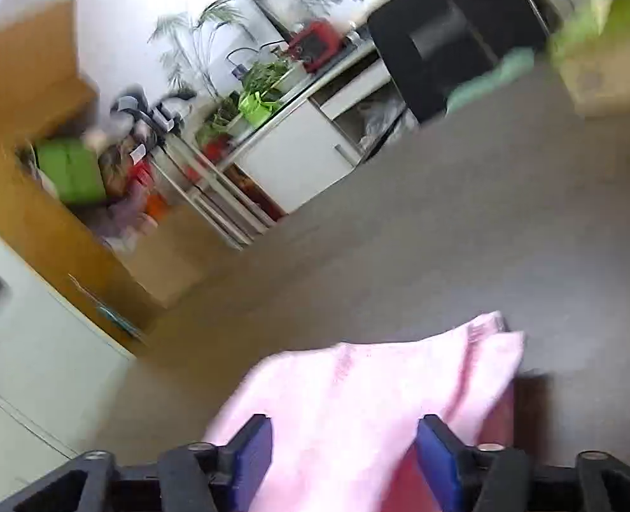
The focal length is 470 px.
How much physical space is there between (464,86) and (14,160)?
1890 mm

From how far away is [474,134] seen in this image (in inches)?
16.50

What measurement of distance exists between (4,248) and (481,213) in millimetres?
1489

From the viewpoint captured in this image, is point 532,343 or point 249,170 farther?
point 249,170

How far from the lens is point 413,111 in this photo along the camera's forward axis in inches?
44.10

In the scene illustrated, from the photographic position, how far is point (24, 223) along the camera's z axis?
1.757m

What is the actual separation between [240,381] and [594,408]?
1.033ft

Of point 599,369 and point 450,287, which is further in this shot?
point 450,287

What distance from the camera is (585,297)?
0.630 feet

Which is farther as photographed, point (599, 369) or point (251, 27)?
point (251, 27)

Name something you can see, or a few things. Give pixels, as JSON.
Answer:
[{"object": "pink towel", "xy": [361, 409]}]

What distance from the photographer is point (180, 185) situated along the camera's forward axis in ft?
5.294

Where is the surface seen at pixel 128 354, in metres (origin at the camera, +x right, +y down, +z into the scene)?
(-0.624, 0.310, 1.471)

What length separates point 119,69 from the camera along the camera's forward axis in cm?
222.9

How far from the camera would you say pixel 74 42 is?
2.179 metres

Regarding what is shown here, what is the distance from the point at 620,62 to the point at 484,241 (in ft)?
0.535

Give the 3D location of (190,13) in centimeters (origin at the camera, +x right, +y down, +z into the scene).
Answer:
(-57.9, -112.7, 193.8)

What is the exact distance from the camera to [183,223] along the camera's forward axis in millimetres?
1931
